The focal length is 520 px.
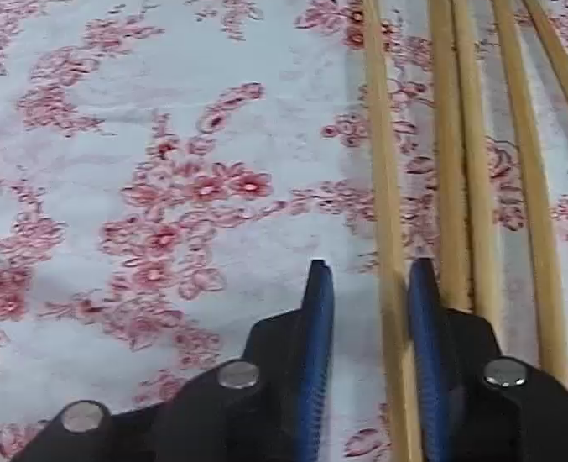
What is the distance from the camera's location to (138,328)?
13.3 cm

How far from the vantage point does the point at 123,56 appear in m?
0.180

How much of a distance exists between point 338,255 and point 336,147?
37 millimetres

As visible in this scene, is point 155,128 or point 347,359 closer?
point 347,359

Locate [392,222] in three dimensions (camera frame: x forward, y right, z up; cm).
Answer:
(14.4, 3.1, 0.2)

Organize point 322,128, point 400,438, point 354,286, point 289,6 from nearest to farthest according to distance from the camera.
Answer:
point 400,438
point 354,286
point 322,128
point 289,6

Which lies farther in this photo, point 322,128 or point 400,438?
point 322,128

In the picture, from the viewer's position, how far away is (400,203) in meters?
0.147

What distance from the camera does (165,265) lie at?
0.141 metres

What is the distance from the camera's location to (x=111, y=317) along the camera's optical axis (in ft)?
0.441

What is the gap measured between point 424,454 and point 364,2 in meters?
0.162

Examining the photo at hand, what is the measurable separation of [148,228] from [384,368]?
0.248ft

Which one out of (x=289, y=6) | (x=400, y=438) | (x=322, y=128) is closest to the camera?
(x=400, y=438)

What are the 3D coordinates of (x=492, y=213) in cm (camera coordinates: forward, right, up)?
(14.3, 6.1, 0.4)

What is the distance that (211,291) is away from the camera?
13.7 cm

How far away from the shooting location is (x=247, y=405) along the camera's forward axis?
7.9 centimetres

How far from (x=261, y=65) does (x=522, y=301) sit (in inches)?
4.56

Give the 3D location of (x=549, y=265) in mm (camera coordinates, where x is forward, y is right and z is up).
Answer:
(130, 73, -11)

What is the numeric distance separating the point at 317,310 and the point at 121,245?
0.069 meters

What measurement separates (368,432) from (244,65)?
0.411 ft

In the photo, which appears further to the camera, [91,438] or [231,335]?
[231,335]

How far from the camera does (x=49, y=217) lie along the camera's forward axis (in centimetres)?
14.9

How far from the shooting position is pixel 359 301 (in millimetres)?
134
